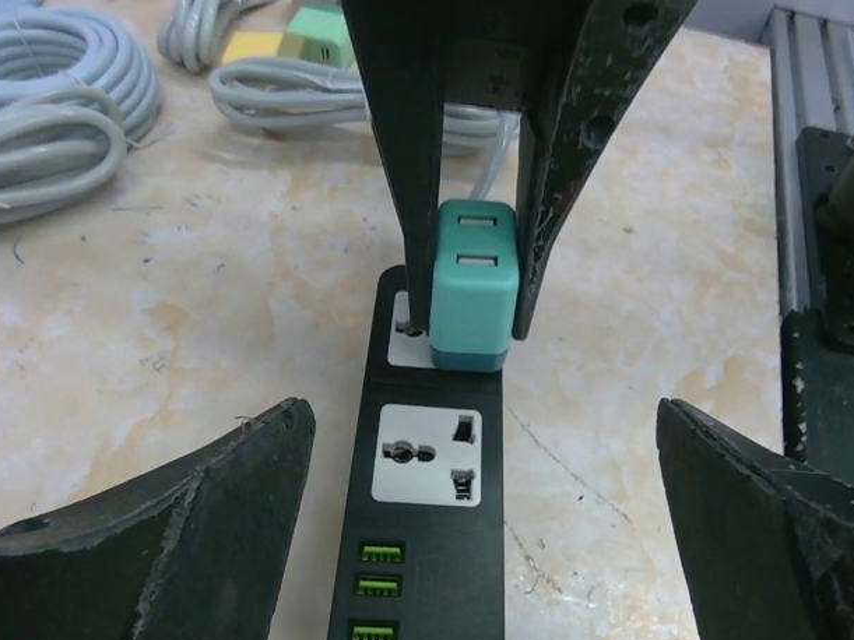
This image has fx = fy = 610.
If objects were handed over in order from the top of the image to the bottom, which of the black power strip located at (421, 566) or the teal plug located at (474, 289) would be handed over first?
the teal plug
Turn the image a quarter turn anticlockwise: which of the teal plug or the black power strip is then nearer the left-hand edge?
the teal plug
